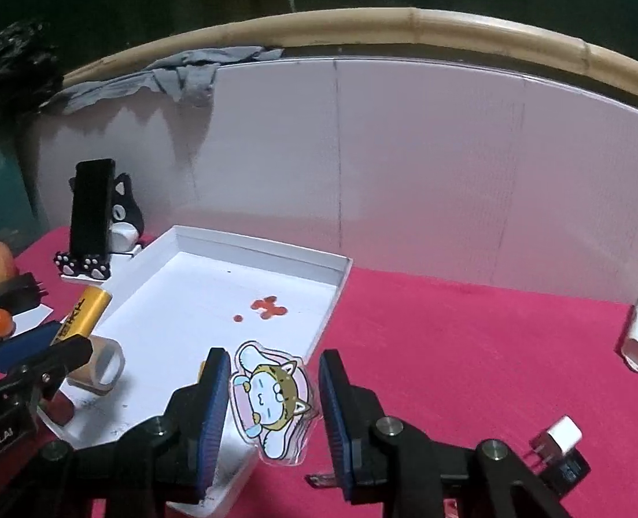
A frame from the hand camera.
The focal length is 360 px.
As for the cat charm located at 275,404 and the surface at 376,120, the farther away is the surface at 376,120.
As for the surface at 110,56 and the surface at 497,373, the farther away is the surface at 110,56.
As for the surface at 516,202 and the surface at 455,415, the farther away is the surface at 516,202.
